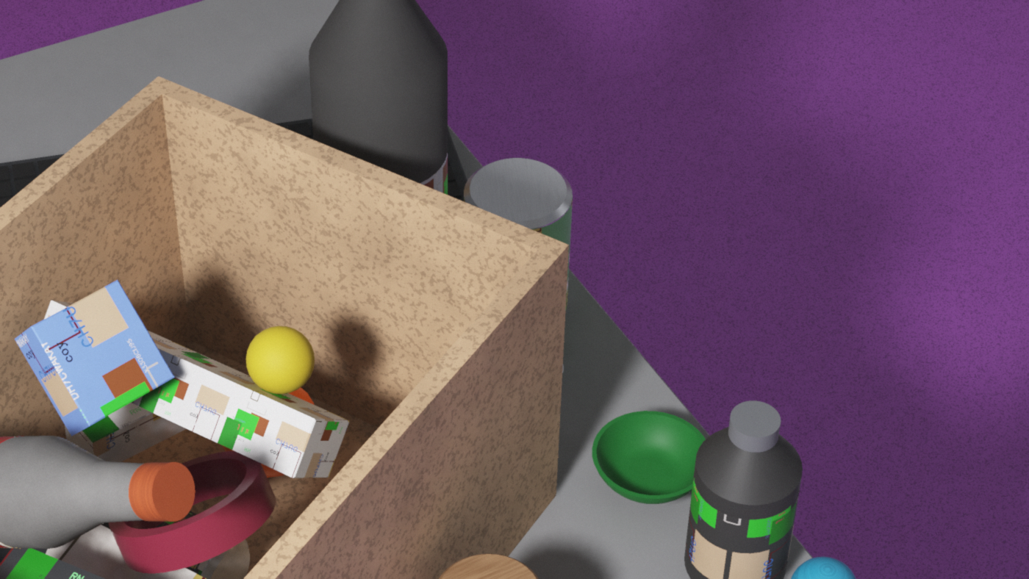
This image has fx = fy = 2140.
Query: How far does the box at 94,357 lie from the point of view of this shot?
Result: 1.21 m
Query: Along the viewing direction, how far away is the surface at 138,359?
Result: 1.22 m
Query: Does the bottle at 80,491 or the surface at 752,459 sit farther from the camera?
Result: the surface at 752,459
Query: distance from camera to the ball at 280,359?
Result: 1.23 m
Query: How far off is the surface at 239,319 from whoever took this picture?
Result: 1.45 m
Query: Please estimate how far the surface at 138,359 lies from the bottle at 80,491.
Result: 0.13 m
